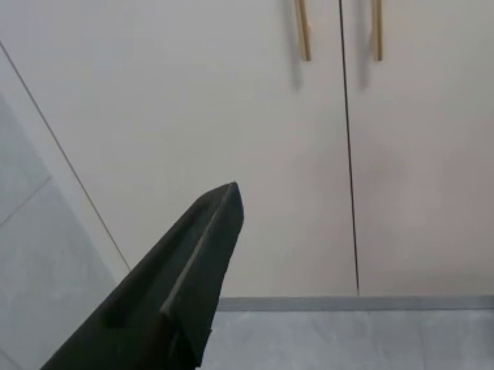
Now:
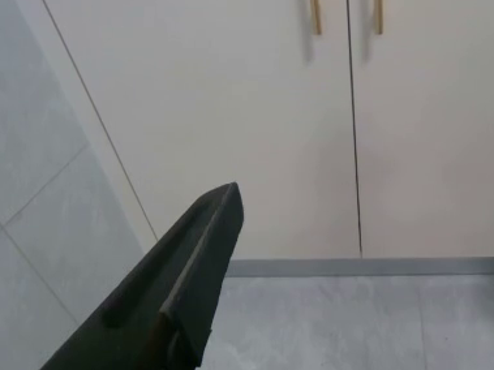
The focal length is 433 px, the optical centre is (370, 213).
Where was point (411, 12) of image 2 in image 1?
[415, 34]
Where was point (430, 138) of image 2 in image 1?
[436, 172]
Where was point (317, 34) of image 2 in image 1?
[306, 60]
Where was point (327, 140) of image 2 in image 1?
[320, 174]
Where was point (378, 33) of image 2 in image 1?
[377, 59]
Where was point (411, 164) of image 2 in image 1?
[414, 200]
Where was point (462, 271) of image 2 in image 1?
[468, 306]
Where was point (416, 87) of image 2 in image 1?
[421, 118]
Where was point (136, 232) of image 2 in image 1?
[109, 270]
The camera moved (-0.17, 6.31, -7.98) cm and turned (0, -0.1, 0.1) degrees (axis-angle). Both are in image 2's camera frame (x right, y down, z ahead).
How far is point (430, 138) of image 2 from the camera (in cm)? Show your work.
Match in image 1: (436, 172)
Lens distortion: small
Without the rotation = (436, 172) rotated by (0, 0.1, -0.1) degrees = (437, 172)
Parallax in y = 172 − 138 = 34 px
Pixels from centre = 172 − 213 = -41 px
Depth = (focal length × move down − pixels from centre × move ahead) ÷ parallax = (433 × 6.31 − (-41) × (-7.98)) ÷ 34 = (2732.23 − 327.18) ÷ 34 = 2405.05 ÷ 34 = 70.7 cm
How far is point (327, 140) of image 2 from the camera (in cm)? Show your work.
Match in image 1: (320, 174)
Lens distortion: small
Without the rotation = (320, 174) rotated by (0, 0.1, -0.1) degrees = (321, 174)
Parallax in y = 174 − 140 = 34 px
Pixels from centre = 174 − 213 = -39 px
Depth = (focal length × move down − pixels from centre × move ahead) ÷ parallax = (433 × 6.31 − (-39) × (-7.98)) ÷ 34 = (2732.23 − 311.22) ÷ 34 = 2421.01 ÷ 34 = 71.2 cm
